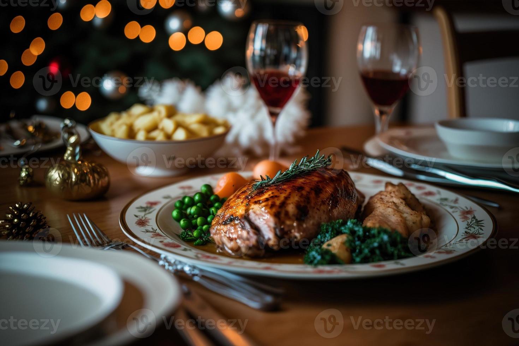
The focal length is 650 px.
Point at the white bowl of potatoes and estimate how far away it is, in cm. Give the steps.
Pixel: (159, 139)
Edge pixels: (92, 137), (224, 140)
Size in pixels = sqrt((224 - 92)^2 + (140 - 137)^2) = 132 px
Actual size: about 17.0 cm
Depth = focal length * actual size / size in pixels = 650 * 17.0 / 132 = 83.7 cm
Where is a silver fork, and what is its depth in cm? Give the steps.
Pixel: (185, 269)
Edge pixels: (71, 225), (278, 303)
Size in pixels = sqrt((278 - 71)^2 + (303 - 225)^2) = 221 px
Actual size: about 18.5 cm
Depth = focal length * actual size / size in pixels = 650 * 18.5 / 221 = 54.4 cm
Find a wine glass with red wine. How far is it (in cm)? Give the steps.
Pixel: (276, 65)
Edge pixels: (273, 160), (276, 20)
Size in pixels = sqrt((276 - 273)^2 + (160 - 20)^2) = 140 px
Actual size: about 17.8 cm
Depth = focal length * actual size / size in pixels = 650 * 17.8 / 140 = 82.6 cm
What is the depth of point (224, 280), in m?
0.541
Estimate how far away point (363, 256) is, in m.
0.559
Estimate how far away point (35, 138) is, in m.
0.904
